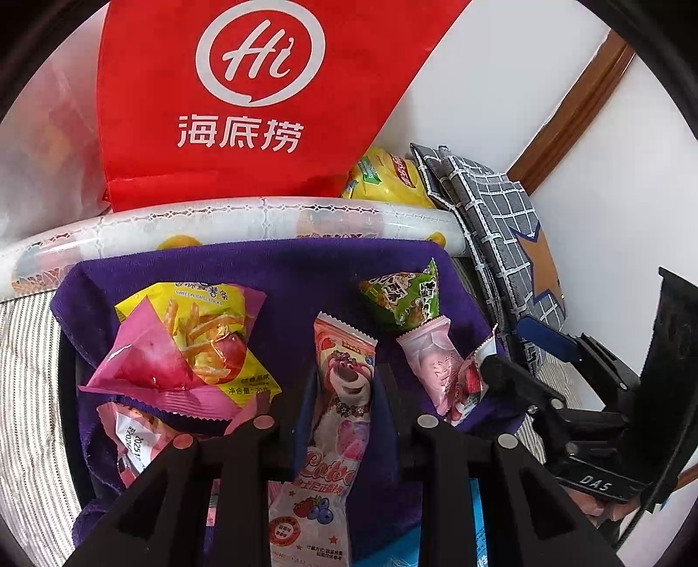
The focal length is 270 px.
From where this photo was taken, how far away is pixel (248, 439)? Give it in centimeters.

Roughly 6.9 centimeters from the viewpoint.

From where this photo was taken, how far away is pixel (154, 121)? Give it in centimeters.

Roughly 11.6 centimeters from the viewpoint.

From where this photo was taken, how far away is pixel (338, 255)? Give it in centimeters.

Roughly 21.5 centimeters from the viewpoint.

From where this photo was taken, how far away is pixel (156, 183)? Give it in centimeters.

Roughly 15.9 centimeters from the viewpoint.

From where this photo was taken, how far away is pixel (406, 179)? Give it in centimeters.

Roughly 32.1 centimeters from the viewpoint.

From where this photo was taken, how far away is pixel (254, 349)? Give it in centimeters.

Roughly 16.7 centimeters from the viewpoint.

